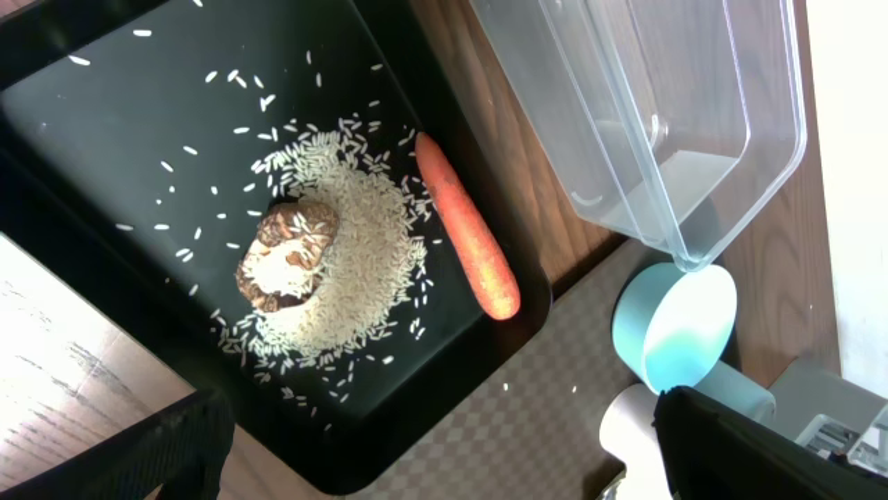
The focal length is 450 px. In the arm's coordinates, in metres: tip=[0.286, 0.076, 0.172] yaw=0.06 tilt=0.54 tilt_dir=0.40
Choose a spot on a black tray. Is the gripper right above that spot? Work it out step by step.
Black tray: at (103, 118)
Going straight down, the gripper lands at: (292, 238)
Gap right in the image ≈ -0.072 m
Gap up in the image ≈ 0.057 m
Image right, in the arm's axes = (cos(yaw), sin(yaw)) = (cos(0.06), sin(0.06)) = (0.998, 0.060)
Image up, in the arm's axes = (-sin(yaw), cos(yaw)) = (-0.060, 0.998)
Move = gap right · image right + gap up · image up = -0.072 · (0.998, 0.060) + 0.057 · (-0.060, 0.998) = (-0.075, 0.053) m
New position = tip + move = (0.286, 0.076) + (-0.075, 0.053) = (0.211, 0.129) m
Distance to move = √((-0.075)² + 0.053²) = 0.092 m
Lined up (within 0.02 m)? 0.092 ≥ 0.02, so no
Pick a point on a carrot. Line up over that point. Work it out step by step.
Carrot: at (482, 259)
Going straight down, the gripper lands at: (292, 238)
Gap right in the image ≈ 0.115 m
Gap up in the image ≈ -0.027 m
Image right, in the arm's axes = (cos(yaw), sin(yaw)) = (cos(0.06), sin(0.06)) = (0.998, 0.060)
Image up, in the arm's axes = (-sin(yaw), cos(yaw)) = (-0.060, 0.998)
Move = gap right · image right + gap up · image up = 0.115 · (0.998, 0.060) + (-0.027) · (-0.060, 0.998) = (0.116, -0.020) m
New position = tip + move = (0.286, 0.076) + (0.116, -0.020) = (0.402, 0.056) m
Distance to move = √(0.116² + (-0.020)²) = 0.118 m
Lined up before the move (within 0.02 m)? 0.118 ≥ 0.02, so no
